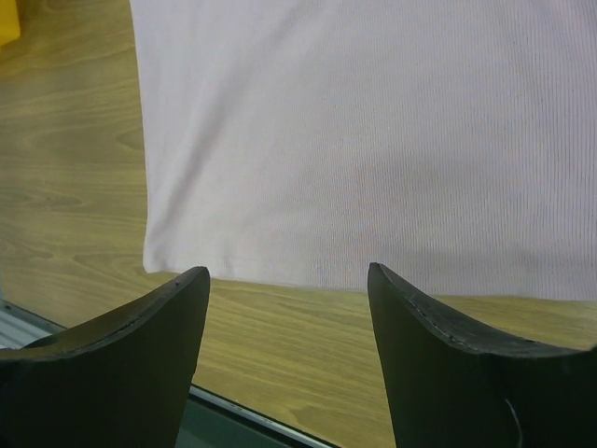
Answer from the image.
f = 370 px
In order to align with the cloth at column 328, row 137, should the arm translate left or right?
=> Hmm, right.
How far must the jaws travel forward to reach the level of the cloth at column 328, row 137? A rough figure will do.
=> Approx. 13 centimeters.
